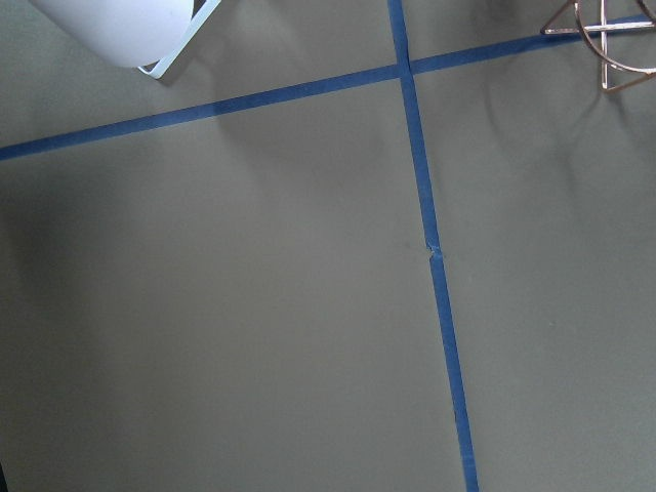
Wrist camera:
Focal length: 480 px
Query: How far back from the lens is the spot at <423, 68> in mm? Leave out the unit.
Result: 342
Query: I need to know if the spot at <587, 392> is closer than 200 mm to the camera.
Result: Nope.
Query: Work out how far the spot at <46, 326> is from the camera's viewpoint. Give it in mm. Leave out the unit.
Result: 389
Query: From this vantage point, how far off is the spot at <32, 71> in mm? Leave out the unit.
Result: 367
